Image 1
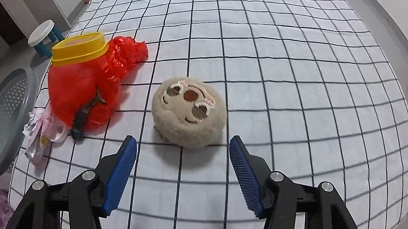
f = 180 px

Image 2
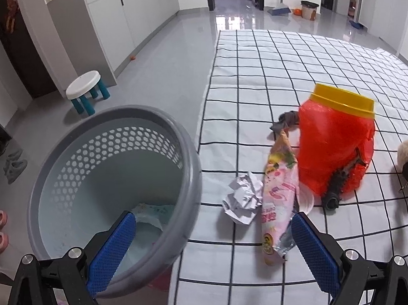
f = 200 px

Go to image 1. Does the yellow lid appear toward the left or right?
left
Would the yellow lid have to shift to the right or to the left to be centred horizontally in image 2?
left
